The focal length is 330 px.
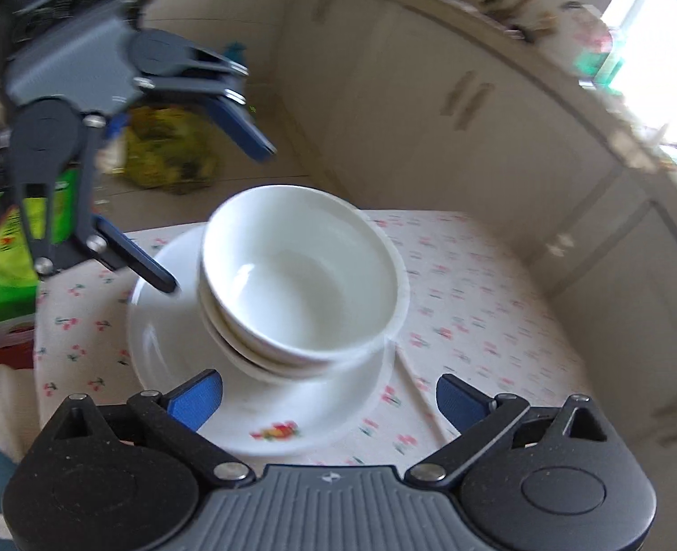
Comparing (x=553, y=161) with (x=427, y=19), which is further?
(x=427, y=19)

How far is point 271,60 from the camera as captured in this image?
145.5cm

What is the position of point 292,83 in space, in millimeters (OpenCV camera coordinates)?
(-205, -888, 1348)

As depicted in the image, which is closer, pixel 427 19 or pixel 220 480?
pixel 220 480

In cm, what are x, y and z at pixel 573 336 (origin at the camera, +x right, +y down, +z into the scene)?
(48.8, 11.6, 55.8)

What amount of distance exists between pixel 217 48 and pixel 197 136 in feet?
2.231

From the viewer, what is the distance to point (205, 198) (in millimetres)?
1090

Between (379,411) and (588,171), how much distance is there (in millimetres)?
591

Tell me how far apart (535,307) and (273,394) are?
38.7 centimetres

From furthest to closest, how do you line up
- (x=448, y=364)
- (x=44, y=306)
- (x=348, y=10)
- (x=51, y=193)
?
(x=348, y=10) → (x=448, y=364) → (x=44, y=306) → (x=51, y=193)

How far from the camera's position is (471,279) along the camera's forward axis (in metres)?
0.396

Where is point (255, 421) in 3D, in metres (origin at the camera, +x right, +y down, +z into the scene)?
(-0.054, 0.095, 0.199)

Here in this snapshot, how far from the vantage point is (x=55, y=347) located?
0.180m

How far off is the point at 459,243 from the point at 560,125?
387mm

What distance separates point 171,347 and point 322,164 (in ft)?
3.832

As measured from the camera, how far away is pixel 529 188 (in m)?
0.607

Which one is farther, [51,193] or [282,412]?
[282,412]

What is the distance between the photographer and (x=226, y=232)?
0.168 meters

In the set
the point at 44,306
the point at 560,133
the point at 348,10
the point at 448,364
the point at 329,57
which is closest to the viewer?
the point at 44,306

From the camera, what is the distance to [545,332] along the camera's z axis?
394mm

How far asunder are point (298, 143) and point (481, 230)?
3.675 feet

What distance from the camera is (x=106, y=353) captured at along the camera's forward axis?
0.197 metres

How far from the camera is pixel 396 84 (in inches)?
33.72
